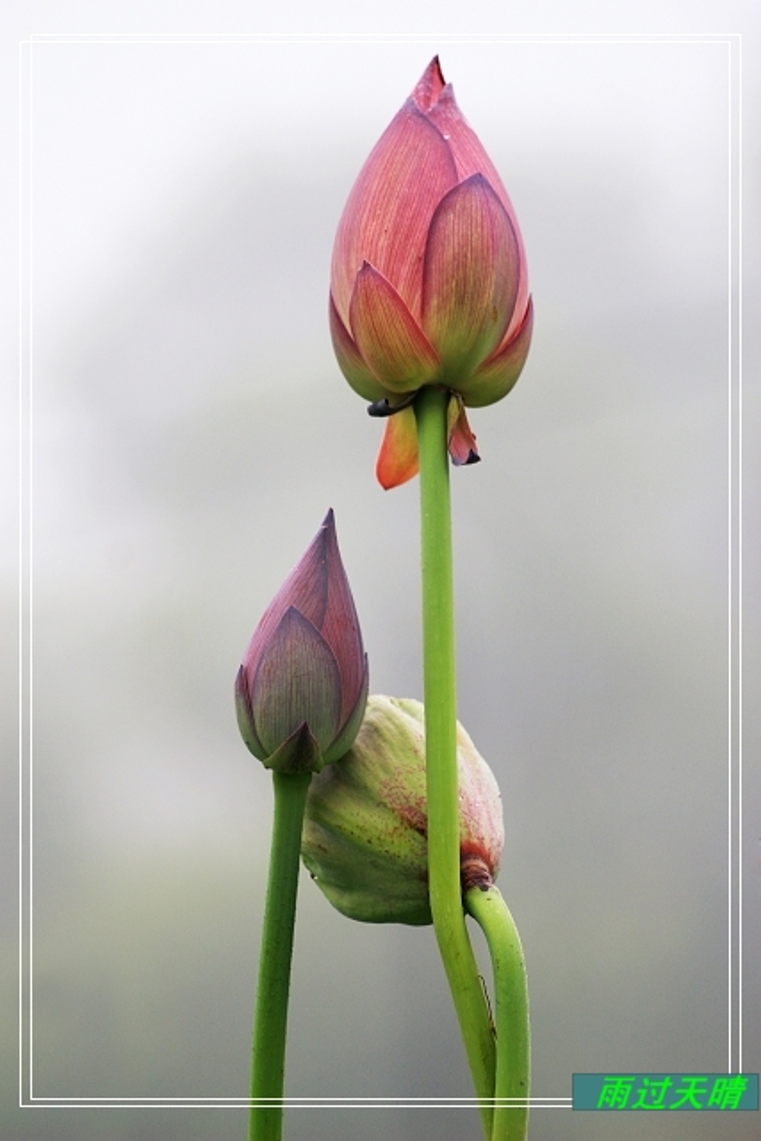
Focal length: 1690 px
From this vantage point, how far off is the green stem at x=448, y=746, in cm?
=> 47.3 centimetres
From this vantage point, how far off is the pink lotus bud at x=430, y=275, in cm?
=> 45.4 centimetres
From this vantage point, how far off is the green lotus seed pod, in cm?
=> 49.2 centimetres
From this vantage point, how far off is point x=212, y=439, in cm?
=> 65.6 centimetres
From this vantage point, how far off is point x=626, y=109, in cm?
=> 66.1 centimetres
